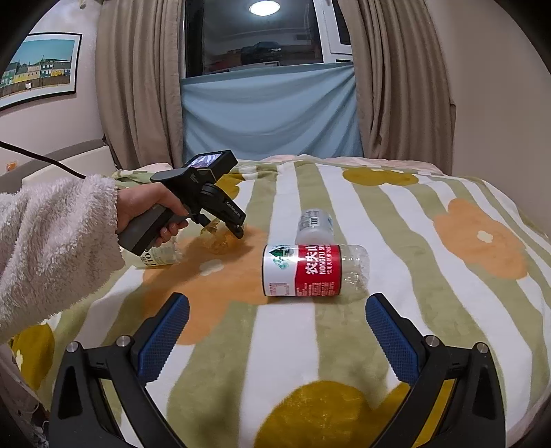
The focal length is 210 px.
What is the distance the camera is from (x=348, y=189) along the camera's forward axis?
0.51 metres

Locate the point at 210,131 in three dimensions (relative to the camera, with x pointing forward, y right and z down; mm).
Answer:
(1102, -383, -613)

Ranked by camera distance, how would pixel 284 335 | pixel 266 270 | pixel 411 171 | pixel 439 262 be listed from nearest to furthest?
pixel 284 335
pixel 266 270
pixel 439 262
pixel 411 171

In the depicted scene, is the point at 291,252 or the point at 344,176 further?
the point at 344,176

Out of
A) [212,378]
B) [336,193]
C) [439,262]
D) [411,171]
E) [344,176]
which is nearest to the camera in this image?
[212,378]

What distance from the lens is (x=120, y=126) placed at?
0.88 m

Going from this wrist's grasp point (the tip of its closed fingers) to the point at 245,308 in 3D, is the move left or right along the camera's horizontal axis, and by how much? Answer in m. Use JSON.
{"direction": "left", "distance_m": 0.037}

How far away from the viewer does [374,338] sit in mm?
182

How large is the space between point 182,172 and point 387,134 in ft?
3.39

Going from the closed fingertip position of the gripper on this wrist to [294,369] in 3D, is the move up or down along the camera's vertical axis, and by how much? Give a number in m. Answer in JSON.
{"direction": "down", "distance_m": 0.086}

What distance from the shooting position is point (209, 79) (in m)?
0.94

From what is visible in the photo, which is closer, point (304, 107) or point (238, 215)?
point (238, 215)

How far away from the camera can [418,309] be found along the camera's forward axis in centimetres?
20.2

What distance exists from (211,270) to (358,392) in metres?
0.27

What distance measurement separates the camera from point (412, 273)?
0.26 m

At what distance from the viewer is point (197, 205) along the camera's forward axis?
279 millimetres

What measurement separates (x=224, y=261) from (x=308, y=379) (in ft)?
0.77

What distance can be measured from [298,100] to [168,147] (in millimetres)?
768

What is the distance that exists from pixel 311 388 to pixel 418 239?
313mm

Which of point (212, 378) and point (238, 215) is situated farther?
point (238, 215)

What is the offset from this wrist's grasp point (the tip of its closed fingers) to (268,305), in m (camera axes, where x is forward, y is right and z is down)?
(0.118, -0.009, 0.048)

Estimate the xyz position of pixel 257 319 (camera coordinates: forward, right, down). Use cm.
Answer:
(23.0, -2.1, 9.6)

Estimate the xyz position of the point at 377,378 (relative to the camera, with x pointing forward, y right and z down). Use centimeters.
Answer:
(14.3, 9.3, 13.0)

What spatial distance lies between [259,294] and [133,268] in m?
0.26

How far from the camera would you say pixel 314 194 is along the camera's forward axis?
0.52 meters

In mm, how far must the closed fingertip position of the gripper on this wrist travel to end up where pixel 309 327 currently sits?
107

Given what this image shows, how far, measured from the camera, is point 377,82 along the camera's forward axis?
0.75 metres
